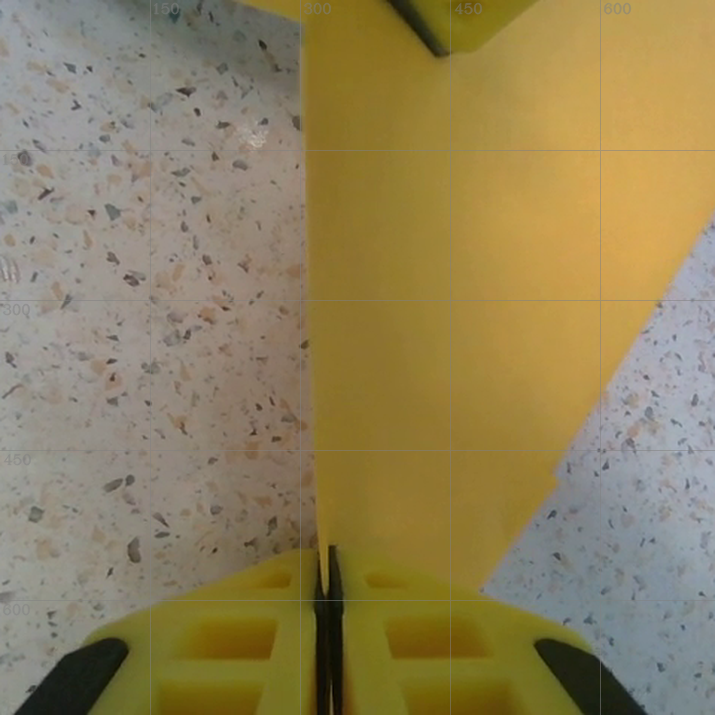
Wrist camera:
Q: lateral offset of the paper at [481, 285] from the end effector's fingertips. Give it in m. right: 0.033
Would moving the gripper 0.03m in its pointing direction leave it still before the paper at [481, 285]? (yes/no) yes
